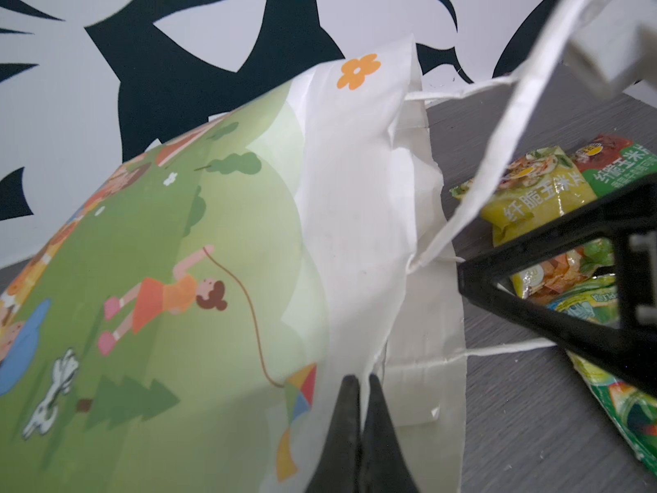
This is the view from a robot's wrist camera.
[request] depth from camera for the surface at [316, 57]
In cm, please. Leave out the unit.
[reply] 35.9
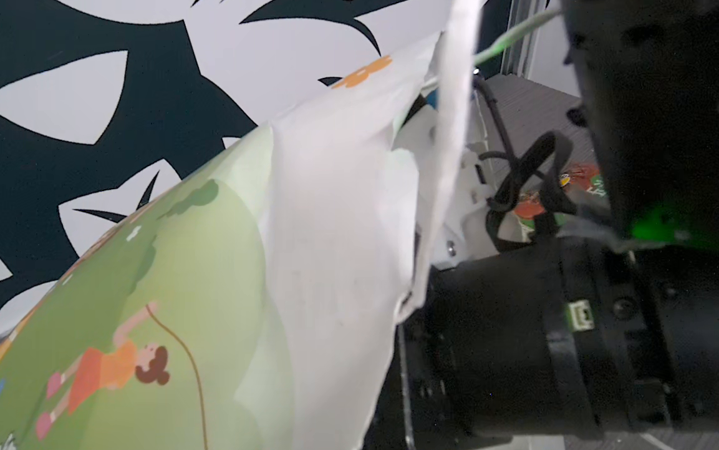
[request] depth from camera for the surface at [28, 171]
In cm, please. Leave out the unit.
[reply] 34.8
